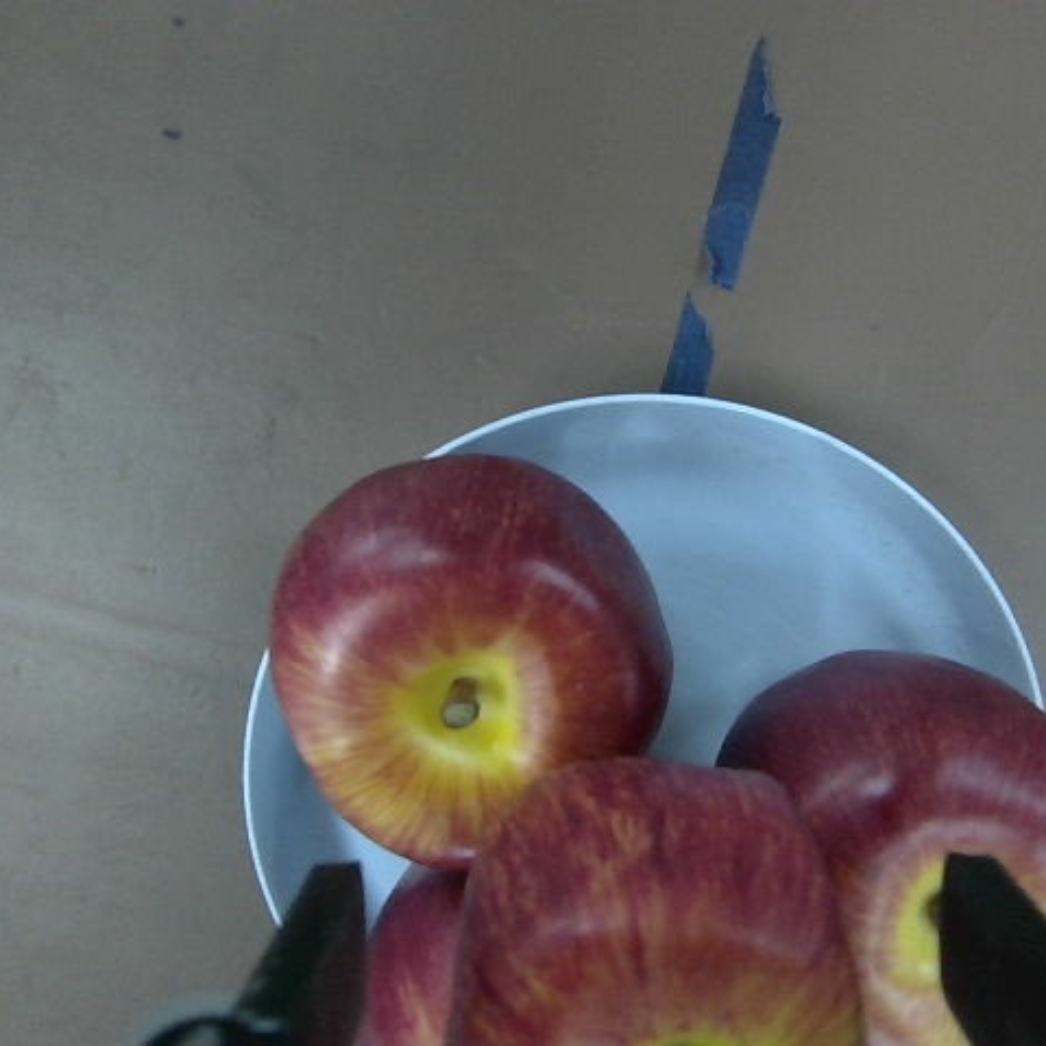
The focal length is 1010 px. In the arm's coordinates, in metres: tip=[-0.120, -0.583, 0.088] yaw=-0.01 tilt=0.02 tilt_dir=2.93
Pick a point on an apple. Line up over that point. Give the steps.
Apple: pixel (648, 903)
Going straight down, the gripper lands at: (648, 890)
Offset right in the picture ≈ -0.001 m
Offset up in the picture ≈ 0.015 m
Picture right, in the arm's axes = (cos(yaw), sin(yaw)) = (cos(-0.01), sin(-0.01)) = (1.000, -0.010)
Picture up, in the arm's axes = (-sin(yaw), cos(yaw)) = (0.010, 1.000)
Move = offset right * picture right + offset up * picture up = -0.001 * (1.000, -0.010) + 0.015 * (0.010, 1.000) = (-0.001, 0.015) m
New position = tip + move = (-0.120, -0.583) + (-0.001, 0.015) = (-0.121, -0.568) m
Distance to move = sqrt((-0.001)^2 + 0.015^2) = 0.015 m
Lined up to begin with (within 0.02 m)? 0.015 < 0.02, so yes
